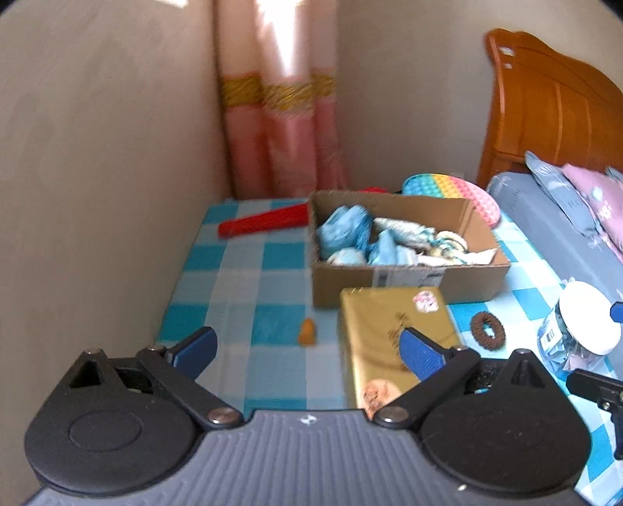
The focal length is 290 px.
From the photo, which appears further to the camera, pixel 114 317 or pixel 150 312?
pixel 150 312

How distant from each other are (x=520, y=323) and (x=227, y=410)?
14.08 inches

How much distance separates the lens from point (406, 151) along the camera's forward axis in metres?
1.105

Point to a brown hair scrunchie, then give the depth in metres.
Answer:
[487,331], 0.277 metres

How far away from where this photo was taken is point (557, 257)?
62.2cm

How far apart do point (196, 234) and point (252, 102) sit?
0.958ft

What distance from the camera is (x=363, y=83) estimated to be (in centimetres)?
92.4

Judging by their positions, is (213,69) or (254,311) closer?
(254,311)

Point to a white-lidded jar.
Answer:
(584, 331)

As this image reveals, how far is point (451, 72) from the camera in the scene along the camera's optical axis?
864mm

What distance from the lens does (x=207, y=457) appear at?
0.045 meters

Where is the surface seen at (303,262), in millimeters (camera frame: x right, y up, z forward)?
(-7, 0, 378)

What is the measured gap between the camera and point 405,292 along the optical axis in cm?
24.7

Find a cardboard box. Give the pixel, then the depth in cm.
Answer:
[405,278], 27.7 cm

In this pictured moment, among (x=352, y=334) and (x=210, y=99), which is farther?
(x=210, y=99)

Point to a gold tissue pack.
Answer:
(393, 338)

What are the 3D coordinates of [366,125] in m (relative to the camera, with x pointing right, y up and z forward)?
(0.227, 0.537, 1.036)

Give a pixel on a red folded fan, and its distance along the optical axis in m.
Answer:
(264, 224), 0.427 m

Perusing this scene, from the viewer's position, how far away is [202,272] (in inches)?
14.35

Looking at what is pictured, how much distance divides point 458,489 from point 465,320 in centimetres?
30.1

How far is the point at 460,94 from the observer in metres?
0.920

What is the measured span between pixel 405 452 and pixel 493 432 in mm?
21
